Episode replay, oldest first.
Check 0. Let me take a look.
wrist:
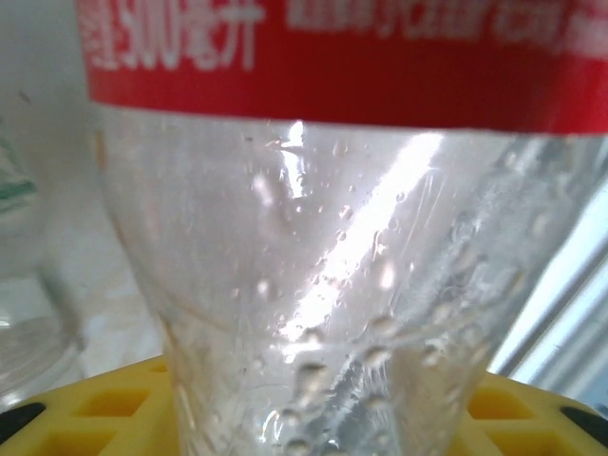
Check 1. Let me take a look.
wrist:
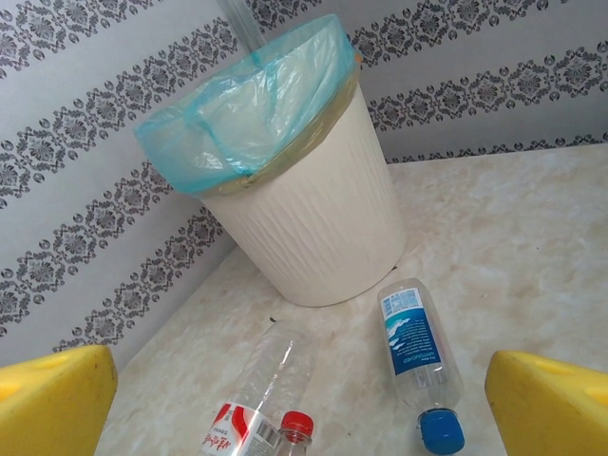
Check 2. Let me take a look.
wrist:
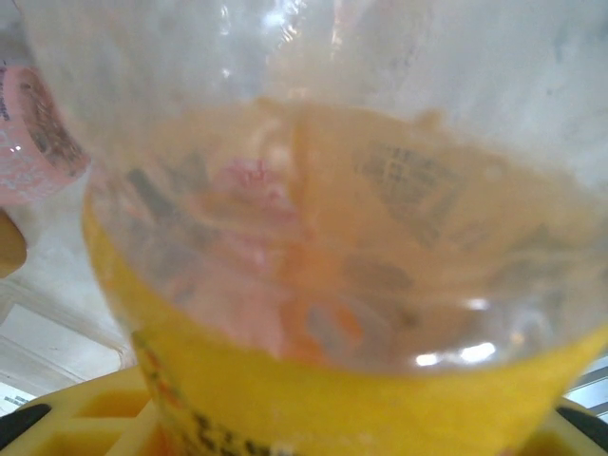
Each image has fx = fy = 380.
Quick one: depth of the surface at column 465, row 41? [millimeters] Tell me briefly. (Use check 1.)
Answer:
Maybe 570 mm.
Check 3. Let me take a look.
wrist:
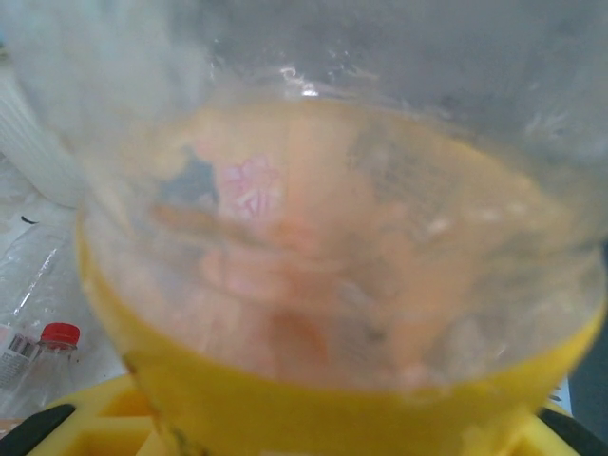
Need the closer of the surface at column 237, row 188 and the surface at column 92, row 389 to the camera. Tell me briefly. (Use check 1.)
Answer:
Looks like the surface at column 92, row 389.
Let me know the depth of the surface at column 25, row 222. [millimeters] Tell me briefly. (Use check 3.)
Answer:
452 mm or so.
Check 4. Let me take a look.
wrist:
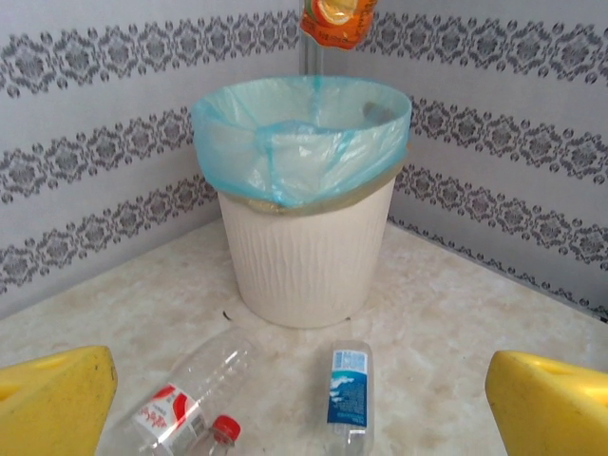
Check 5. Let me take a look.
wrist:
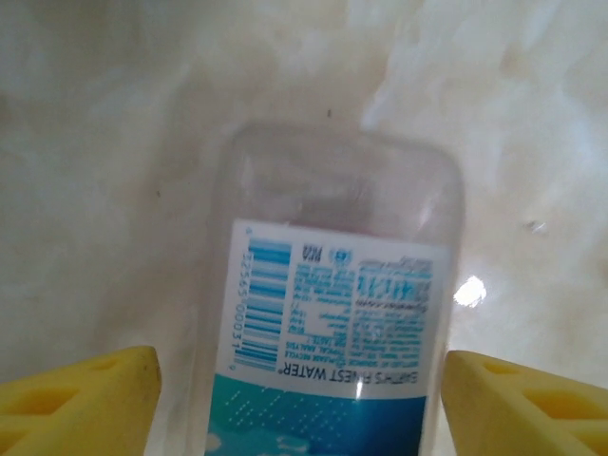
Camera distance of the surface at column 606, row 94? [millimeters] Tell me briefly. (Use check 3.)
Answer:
Depth: 322 mm.
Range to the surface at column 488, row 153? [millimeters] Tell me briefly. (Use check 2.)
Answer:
About 254 mm from the camera.
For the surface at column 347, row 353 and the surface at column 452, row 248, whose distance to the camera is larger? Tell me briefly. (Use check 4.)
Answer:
The surface at column 452, row 248, by depth.
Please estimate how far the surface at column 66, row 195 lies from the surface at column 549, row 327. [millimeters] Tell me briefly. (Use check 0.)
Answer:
About 231 mm, straight-line.
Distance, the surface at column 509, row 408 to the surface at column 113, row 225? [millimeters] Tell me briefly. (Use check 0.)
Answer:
Approximately 149 mm.
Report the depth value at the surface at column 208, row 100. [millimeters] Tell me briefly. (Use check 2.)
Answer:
Estimated at 235 mm.
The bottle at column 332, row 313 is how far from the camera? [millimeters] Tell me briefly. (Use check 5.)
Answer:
About 64 mm from the camera.
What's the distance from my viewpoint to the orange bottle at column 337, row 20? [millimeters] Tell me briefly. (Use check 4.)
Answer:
Looks like 313 mm.
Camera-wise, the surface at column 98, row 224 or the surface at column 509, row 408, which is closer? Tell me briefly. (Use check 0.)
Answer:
That would be the surface at column 509, row 408.
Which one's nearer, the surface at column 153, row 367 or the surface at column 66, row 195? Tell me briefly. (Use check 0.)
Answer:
It's the surface at column 153, row 367.
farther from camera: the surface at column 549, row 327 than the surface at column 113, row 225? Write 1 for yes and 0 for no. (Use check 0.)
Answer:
1
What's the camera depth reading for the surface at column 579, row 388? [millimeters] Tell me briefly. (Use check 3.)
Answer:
Maybe 357 mm.
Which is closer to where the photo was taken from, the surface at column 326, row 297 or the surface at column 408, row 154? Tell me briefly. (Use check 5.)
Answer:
The surface at column 326, row 297 is nearer the lens.
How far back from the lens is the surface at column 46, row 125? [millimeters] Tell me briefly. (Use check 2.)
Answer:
About 170 mm.
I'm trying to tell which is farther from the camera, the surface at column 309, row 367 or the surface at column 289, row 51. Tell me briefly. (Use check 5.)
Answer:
My answer is the surface at column 289, row 51.
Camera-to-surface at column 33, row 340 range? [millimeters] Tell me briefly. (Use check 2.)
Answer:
Close to 241 mm.
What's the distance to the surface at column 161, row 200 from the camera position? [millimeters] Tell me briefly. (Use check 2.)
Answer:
Its depth is about 220 mm.
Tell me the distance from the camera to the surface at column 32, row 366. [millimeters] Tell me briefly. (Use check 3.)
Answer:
336 mm.
